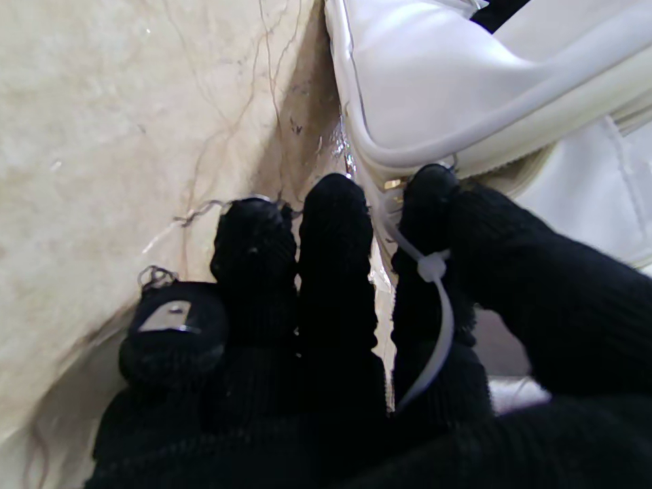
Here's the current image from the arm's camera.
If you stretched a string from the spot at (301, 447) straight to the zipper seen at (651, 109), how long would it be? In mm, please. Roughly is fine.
Approximately 152 mm.
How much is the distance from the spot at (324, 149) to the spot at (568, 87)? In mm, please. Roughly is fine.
Approximately 143 mm.
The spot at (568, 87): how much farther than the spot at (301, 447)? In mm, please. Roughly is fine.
Approximately 50 mm.
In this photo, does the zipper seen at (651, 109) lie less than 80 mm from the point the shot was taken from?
No.
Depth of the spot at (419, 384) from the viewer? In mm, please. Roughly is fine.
Approximately 98 mm.
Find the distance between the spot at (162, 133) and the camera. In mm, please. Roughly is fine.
Approximately 116 mm.
